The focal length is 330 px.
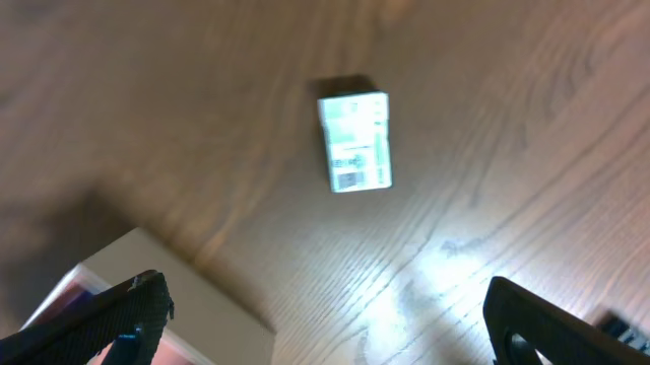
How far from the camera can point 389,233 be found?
0.335 m

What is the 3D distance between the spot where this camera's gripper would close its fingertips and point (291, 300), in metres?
0.273

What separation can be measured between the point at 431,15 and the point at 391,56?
49mm

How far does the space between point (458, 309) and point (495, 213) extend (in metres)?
0.112

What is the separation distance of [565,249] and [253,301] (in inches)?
13.09

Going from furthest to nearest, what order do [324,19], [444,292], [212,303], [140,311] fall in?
[444,292] → [212,303] → [324,19] → [140,311]

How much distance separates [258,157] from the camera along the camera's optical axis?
1.045ft

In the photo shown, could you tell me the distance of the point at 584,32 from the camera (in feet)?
0.975

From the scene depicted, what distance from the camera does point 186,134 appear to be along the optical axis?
1.029 feet

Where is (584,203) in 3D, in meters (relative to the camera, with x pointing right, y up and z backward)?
(0.266, -0.023, -0.331)

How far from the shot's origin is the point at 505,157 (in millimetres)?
320

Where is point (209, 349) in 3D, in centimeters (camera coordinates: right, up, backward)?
(-9.6, -14.5, -28.1)

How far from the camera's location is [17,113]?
1.011ft

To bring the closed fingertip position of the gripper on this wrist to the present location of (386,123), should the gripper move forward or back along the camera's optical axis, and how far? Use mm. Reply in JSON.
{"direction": "forward", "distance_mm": 194}

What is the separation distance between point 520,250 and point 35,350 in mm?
385

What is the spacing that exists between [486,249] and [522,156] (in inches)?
3.96

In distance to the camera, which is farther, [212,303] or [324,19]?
[212,303]

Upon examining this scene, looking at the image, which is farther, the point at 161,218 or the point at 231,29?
the point at 161,218

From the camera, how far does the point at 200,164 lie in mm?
320

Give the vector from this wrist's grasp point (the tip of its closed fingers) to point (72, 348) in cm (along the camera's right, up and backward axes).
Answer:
(-4.7, 0.3, 3.3)

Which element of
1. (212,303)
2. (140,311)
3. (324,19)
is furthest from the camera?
(212,303)

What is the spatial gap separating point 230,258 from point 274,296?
6.3 cm

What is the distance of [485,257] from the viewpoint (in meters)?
0.342

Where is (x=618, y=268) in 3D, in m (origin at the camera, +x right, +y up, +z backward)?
(0.314, -0.093, -0.347)

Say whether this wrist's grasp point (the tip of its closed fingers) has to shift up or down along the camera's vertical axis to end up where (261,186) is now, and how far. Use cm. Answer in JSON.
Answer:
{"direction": "up", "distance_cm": 3.0}

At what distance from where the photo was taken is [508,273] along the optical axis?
0.346 meters

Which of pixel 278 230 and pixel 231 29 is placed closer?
pixel 231 29
